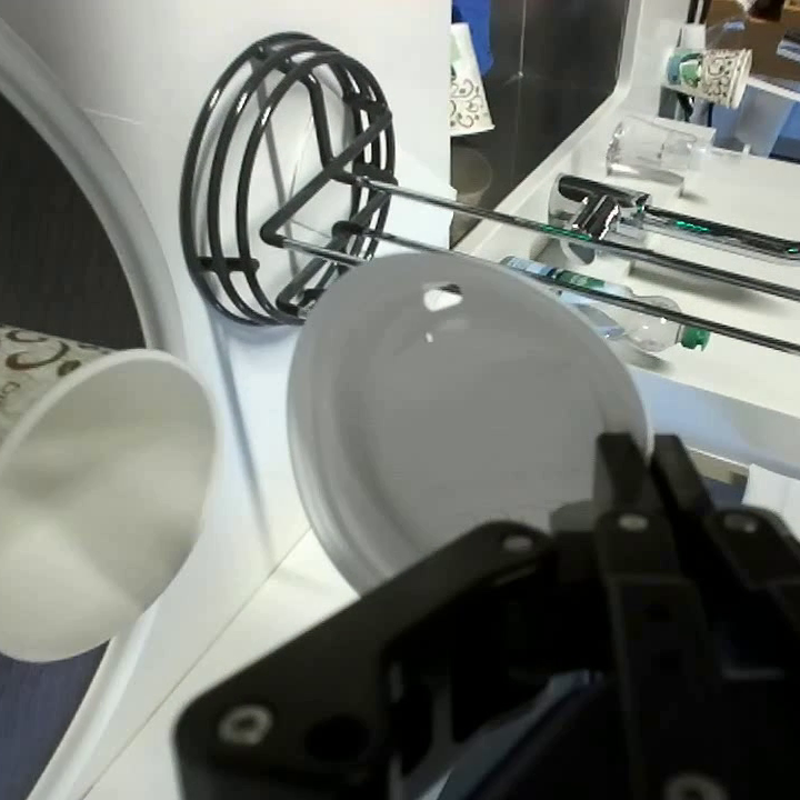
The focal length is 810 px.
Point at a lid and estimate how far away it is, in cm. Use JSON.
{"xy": [460, 387], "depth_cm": 19.9}
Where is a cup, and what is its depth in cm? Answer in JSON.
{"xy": [6, 442], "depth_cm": 19.2}
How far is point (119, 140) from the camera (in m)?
0.354
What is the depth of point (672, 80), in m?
1.313
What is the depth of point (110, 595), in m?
0.255
